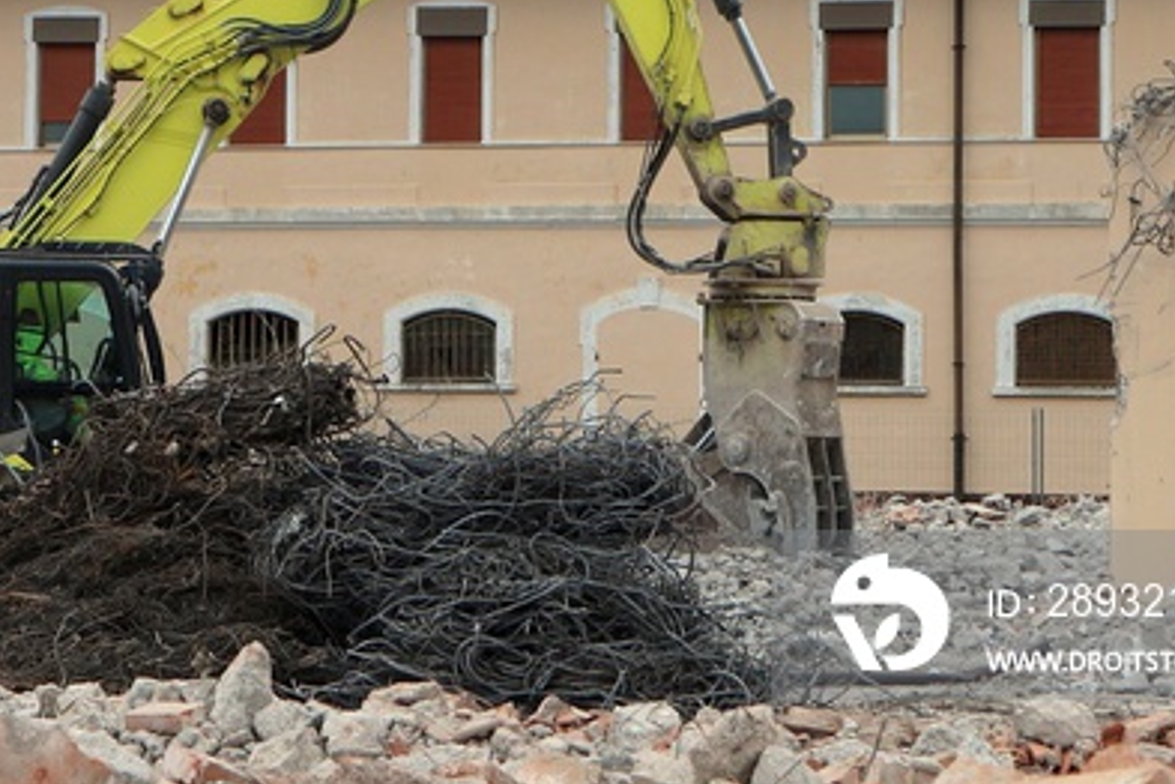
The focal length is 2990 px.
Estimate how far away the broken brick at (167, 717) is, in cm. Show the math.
Endpoints: (123, 719), (200, 719)
Real span ≈ 25.3 cm
Span in the image = 200 − 123 = 77 px
Distance = focal length × real span ÷ span in the image = 2990 × 25.3 ÷ 77 = 982.4 cm
